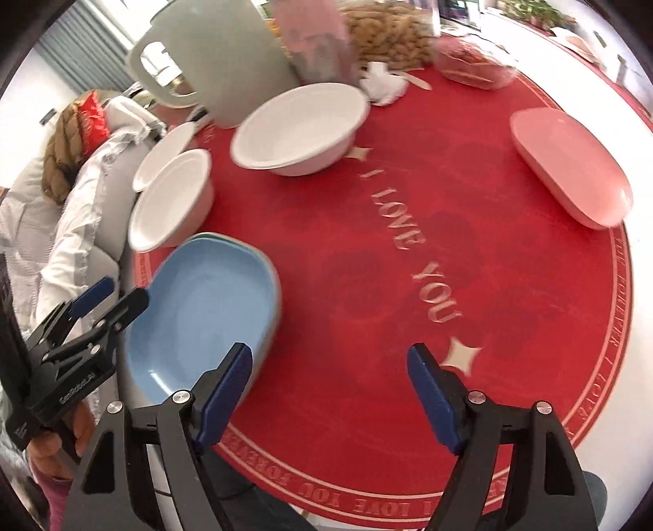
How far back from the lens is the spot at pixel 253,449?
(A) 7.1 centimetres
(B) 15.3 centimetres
B
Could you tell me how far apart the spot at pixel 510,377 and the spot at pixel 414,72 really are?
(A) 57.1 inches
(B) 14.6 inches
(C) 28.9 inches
B
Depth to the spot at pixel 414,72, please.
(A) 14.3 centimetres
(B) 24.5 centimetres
B
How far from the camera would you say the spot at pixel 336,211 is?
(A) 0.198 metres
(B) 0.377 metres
A
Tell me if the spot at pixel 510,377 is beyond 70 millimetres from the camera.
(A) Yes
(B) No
A
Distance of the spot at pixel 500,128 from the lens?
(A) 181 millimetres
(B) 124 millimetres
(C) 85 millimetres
A
